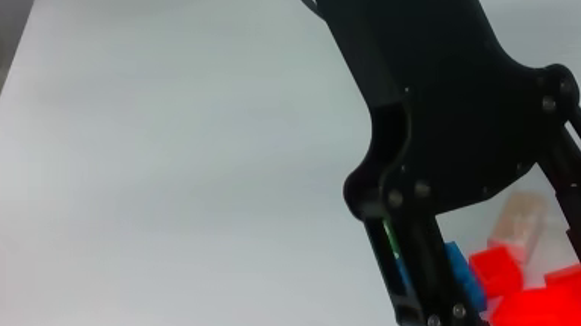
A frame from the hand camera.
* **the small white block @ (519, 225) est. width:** 18 mm
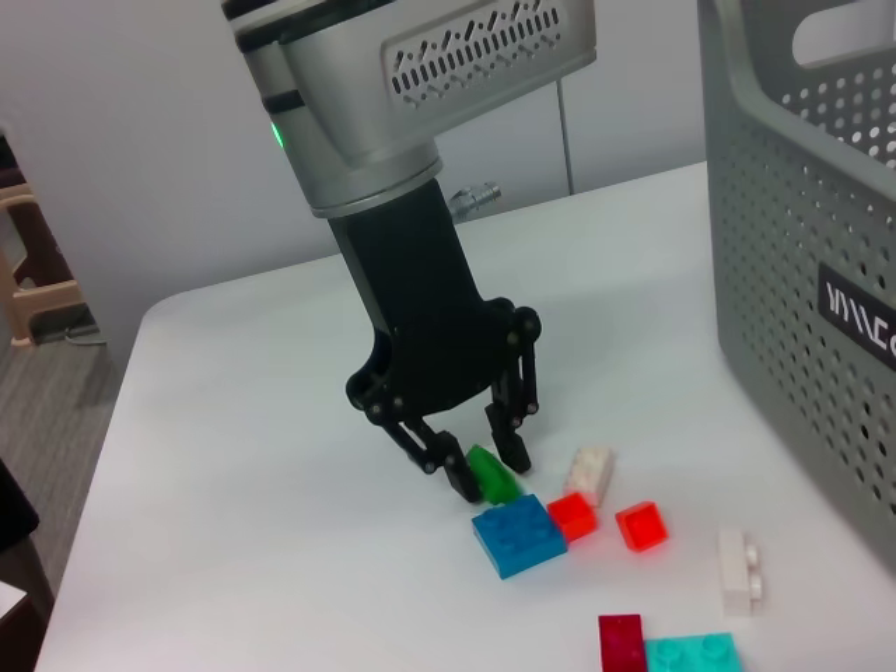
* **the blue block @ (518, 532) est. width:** 31 mm
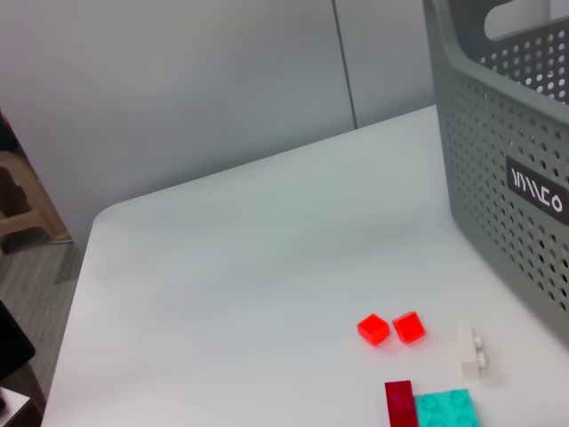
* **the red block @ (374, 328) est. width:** 18 mm
